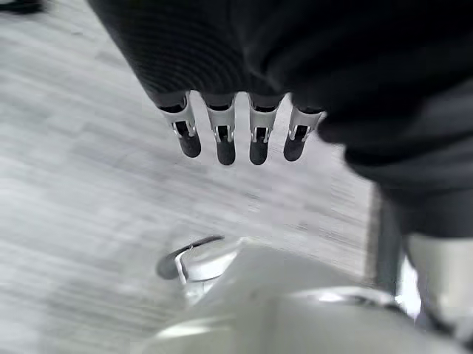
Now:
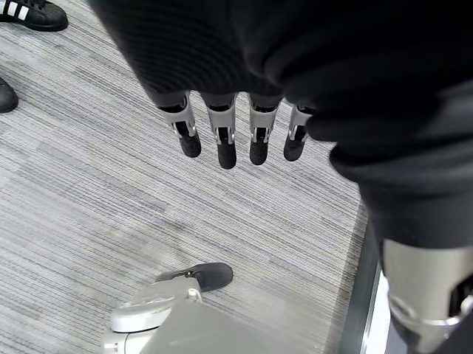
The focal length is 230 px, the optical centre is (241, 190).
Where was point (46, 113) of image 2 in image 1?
[80, 94]
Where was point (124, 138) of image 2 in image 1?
[155, 107]
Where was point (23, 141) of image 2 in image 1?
[65, 122]
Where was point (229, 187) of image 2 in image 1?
hidden
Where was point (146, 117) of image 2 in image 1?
hidden
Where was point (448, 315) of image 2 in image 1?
out of view
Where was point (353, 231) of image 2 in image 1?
hidden
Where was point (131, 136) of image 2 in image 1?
hidden
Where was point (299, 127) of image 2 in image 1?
on the gripper
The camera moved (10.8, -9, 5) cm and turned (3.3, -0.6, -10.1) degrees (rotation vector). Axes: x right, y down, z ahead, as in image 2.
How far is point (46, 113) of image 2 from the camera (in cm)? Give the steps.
Match in image 1: (80, 94)
Lens distortion: small
Without the rotation = (80, 94) rotated by (-3.3, 0.6, 10.1) degrees = (105, 84)
Shift in x = 105 - 46 = 59 px
Pixels from centre = 105 - 241 = -136 px
Depth = (focal length * move right - pixels from centre * move ahead) / shift = (230 * 10.8 - (-136) * 5) / 59 = (2484 - (-680)) / 59 = 3164 / 59 = 53.6 cm
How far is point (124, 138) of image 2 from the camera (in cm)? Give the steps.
Match in image 1: (155, 107)
Lens distortion: small
Without the rotation = (155, 107) rotated by (-3.3, 0.6, 10.1) degrees = (174, 109)
Shift in x = 174 - 124 = 50 px
Pixels from centre = 174 - 241 = -67 px
Depth = (focal length * move right - pixels from centre * move ahead) / shift = (230 * 10.8 - (-67) * 5) / 50 = (2484 - (-335)) / 50 = 2819 / 50 = 56.4 cm
